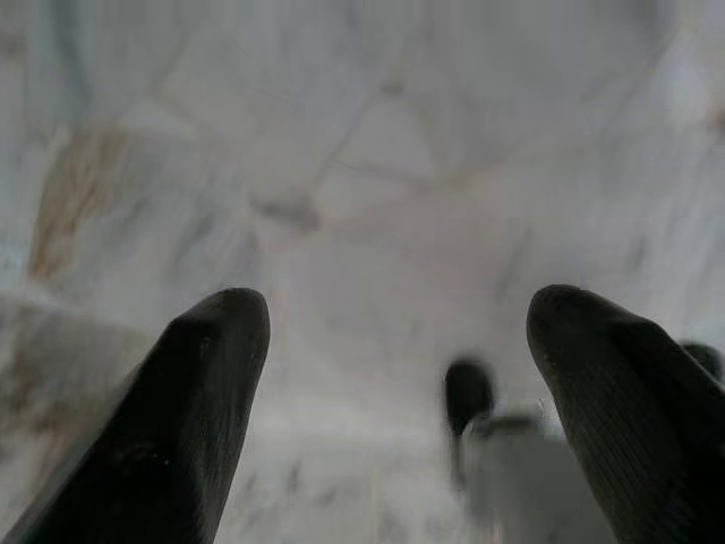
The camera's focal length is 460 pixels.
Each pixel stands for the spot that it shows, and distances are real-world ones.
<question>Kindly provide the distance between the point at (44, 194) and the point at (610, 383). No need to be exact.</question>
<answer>A straight line from the point at (44, 194) to the point at (610, 383) would be 996 mm long.</answer>
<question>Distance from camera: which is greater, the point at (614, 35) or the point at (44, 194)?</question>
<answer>Seen from the camera, of the point at (614, 35) and the point at (44, 194) the further one is the point at (44, 194).</answer>
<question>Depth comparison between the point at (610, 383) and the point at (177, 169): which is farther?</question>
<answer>Of the point at (610, 383) and the point at (177, 169), the one with the larger depth is the point at (177, 169).</answer>
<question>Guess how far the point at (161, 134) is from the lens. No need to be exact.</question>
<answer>The distance from the camera to the point at (161, 134) is 808 mm.</answer>
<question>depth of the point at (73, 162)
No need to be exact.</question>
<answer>The point at (73, 162) is at a depth of 825 mm.</answer>
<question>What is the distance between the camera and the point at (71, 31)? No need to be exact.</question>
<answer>The distance between the camera and the point at (71, 31) comes out to 839 mm.</answer>
